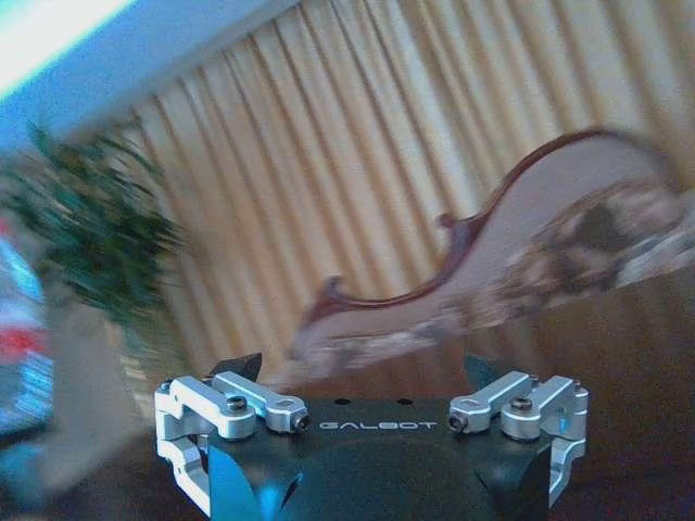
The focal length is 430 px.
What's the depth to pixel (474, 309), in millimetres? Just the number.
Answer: 1624
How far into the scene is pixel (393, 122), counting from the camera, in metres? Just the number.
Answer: 2.264
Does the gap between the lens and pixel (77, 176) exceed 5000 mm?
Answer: No.
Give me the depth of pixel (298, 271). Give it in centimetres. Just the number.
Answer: 256.1
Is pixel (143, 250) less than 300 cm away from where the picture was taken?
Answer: Yes.
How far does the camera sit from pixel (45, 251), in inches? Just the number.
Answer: 74.9
